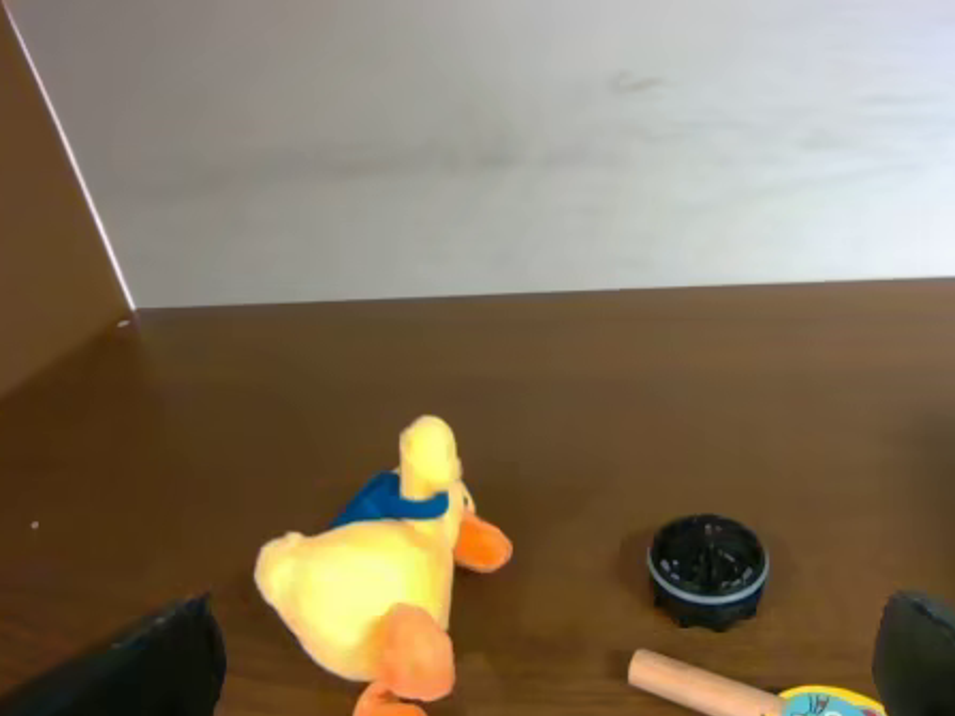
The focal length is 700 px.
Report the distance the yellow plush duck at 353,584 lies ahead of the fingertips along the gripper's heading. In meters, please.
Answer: ~0.135 meters
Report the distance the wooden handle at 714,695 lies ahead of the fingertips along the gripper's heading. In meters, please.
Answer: ~0.110 meters
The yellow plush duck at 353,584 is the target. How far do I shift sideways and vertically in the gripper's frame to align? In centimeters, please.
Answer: Left: 7.7 centimeters and down: 11.3 centimeters
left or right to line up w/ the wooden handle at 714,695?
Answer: Right
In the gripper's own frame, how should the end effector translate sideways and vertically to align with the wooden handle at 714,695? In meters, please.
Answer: Right: 0.060 meters and down: 0.145 meters
